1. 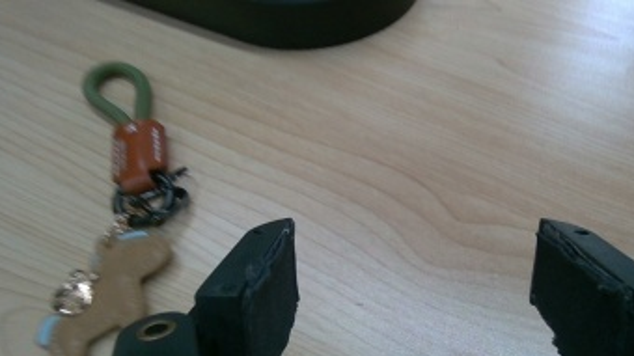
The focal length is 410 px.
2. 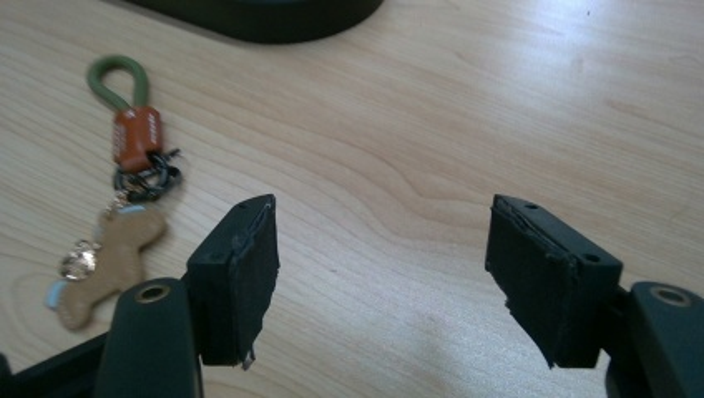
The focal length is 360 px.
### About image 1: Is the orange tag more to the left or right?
Left.

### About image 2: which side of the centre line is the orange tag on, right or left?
Left.

